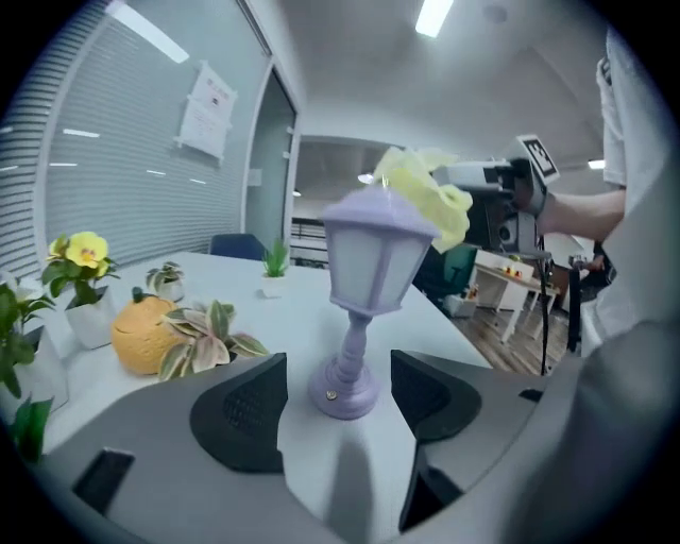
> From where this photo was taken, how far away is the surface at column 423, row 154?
roughly 0.148 m
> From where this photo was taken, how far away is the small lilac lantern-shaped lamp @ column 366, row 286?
roughly 0.092 m
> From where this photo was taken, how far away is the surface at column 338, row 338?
roughly 0.237 m
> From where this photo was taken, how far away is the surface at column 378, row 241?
roughly 0.079 m
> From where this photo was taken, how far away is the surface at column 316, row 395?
roughly 0.132 m
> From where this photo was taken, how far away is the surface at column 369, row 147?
roughly 1.933 m
